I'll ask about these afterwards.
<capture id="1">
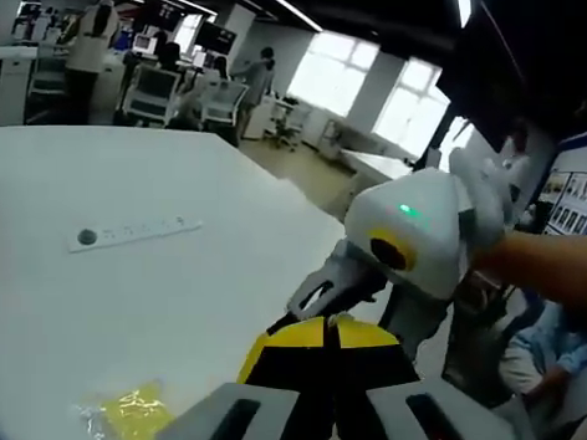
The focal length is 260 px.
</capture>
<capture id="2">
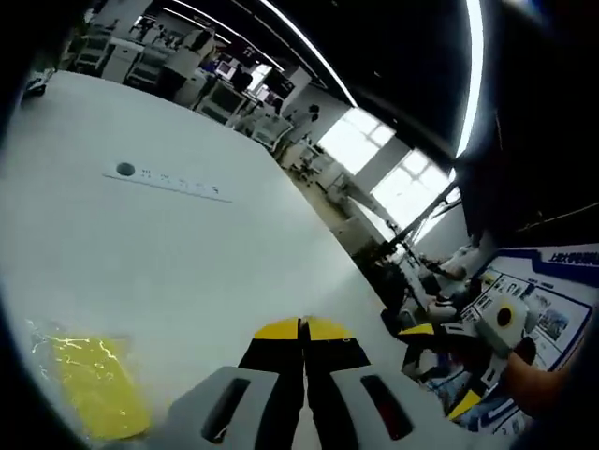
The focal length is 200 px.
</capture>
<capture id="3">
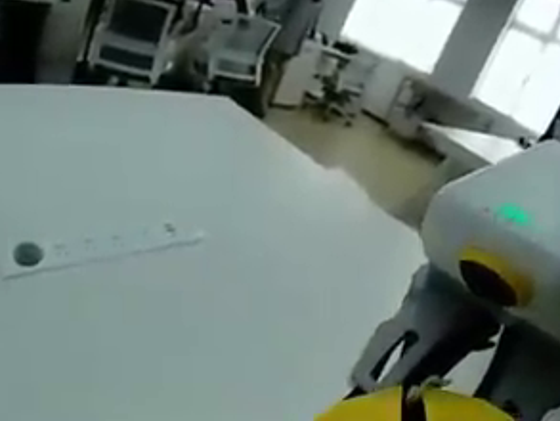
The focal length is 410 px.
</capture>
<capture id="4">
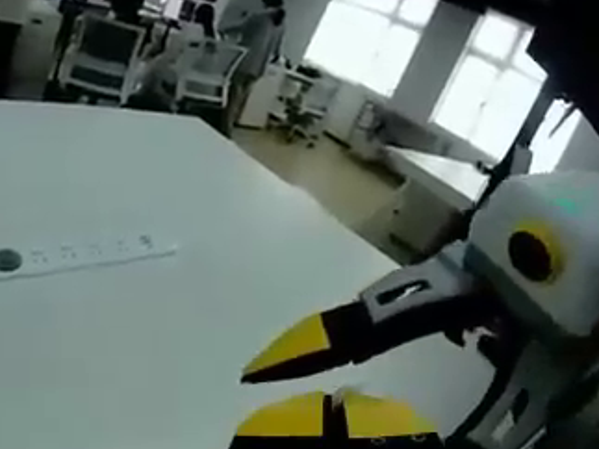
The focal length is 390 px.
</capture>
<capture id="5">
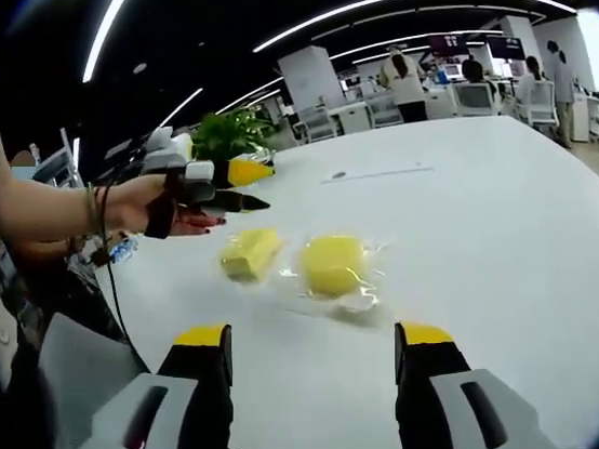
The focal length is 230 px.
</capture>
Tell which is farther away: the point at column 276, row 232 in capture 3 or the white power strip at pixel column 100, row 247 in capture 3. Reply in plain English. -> Between the white power strip at pixel column 100, row 247 in capture 3 and the point at column 276, row 232 in capture 3, the one that lies farther from the camera is the point at column 276, row 232 in capture 3.
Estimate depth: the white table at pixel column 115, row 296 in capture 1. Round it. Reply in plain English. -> The estimated depth of the white table at pixel column 115, row 296 in capture 1 from the camera is 0.3 m.
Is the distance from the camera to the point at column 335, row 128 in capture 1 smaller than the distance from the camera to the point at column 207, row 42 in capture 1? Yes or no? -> no
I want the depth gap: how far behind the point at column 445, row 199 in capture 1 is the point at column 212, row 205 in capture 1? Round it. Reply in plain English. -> Behind the point at column 445, row 199 in capture 1, at a greater camera distance, sits the point at column 212, row 205 in capture 1, by 0.5 m.
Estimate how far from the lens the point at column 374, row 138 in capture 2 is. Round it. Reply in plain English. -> From the look of it, the point at column 374, row 138 in capture 2 is 4.7 m from the camera.
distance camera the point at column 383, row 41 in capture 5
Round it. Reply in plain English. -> From the look of it, the point at column 383, row 41 in capture 5 is 4.3 m from the camera.
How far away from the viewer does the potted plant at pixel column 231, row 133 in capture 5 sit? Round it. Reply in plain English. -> The range from the camera to the potted plant at pixel column 231, row 133 in capture 5 is 0.8 m.
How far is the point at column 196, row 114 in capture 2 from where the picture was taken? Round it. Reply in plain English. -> The camera's distance to the point at column 196, row 114 in capture 2 comes out to 0.7 m.
